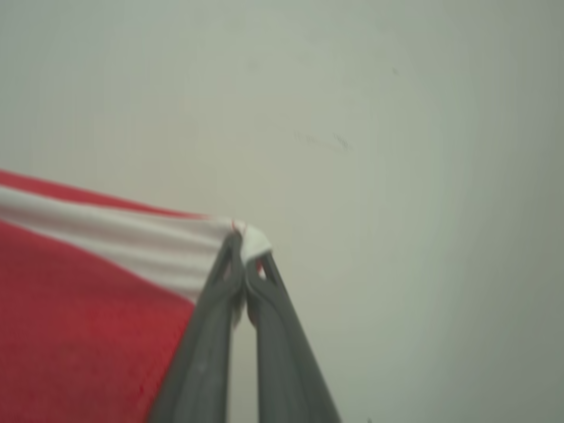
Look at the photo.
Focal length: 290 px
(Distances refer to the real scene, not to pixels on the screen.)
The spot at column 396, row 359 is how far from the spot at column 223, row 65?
490 mm
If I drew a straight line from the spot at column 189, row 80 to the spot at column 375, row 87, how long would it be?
254 mm
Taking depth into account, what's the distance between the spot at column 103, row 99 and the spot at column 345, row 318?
488 mm
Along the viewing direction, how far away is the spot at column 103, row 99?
415 mm
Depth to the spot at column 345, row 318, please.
426 mm
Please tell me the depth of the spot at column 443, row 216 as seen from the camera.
417 mm
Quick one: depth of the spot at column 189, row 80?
402 mm
